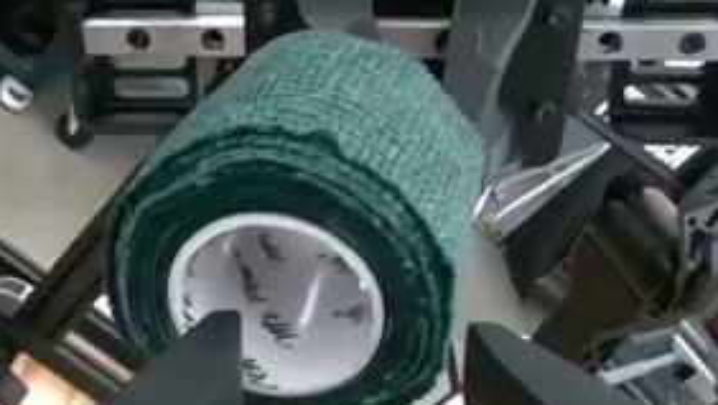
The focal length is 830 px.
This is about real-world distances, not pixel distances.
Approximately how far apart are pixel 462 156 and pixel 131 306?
2.22 inches

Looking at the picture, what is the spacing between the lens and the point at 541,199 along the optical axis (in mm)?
5003

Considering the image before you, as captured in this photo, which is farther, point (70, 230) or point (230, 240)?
point (70, 230)

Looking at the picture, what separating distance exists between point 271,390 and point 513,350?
43 millimetres

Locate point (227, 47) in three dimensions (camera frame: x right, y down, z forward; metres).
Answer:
(-0.035, -0.041, 0.215)

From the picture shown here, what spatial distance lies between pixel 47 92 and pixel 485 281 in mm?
2577

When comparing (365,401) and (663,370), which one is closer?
(365,401)

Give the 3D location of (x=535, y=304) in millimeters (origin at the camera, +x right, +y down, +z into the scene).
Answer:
(940, 550, 4530)

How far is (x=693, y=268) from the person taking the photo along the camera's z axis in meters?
0.499

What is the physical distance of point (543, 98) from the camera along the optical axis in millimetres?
207

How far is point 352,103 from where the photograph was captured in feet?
0.389

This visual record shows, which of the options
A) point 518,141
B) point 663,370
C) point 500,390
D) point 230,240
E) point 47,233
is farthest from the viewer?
point 663,370

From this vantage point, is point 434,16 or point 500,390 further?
point 434,16

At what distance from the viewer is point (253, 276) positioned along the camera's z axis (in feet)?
0.398

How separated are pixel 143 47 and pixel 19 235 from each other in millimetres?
1897

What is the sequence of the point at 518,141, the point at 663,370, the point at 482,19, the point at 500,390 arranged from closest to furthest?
the point at 500,390
the point at 482,19
the point at 518,141
the point at 663,370

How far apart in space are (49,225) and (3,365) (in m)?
1.592

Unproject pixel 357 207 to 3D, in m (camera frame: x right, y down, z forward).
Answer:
(0.000, 0.001, 0.106)

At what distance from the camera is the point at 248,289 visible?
12.2 cm

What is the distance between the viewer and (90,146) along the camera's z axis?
246.4 cm

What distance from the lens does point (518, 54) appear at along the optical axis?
202mm

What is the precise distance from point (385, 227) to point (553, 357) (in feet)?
0.087

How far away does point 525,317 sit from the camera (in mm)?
4384
